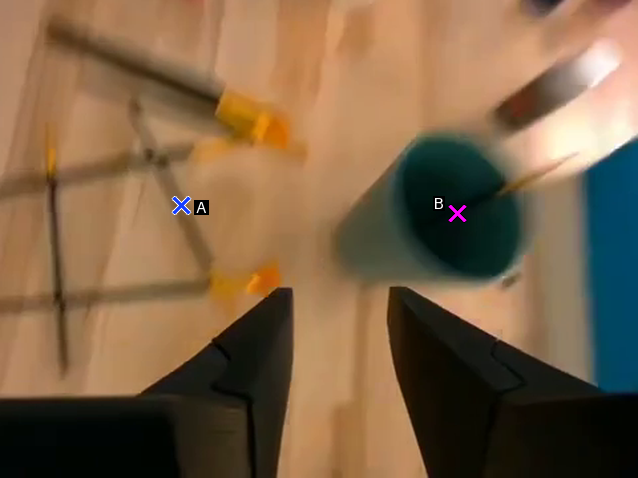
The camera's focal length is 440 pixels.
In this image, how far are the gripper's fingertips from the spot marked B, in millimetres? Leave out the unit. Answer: 182
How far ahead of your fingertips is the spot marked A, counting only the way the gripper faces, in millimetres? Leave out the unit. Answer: 197
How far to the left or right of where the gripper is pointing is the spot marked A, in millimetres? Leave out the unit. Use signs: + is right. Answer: -100
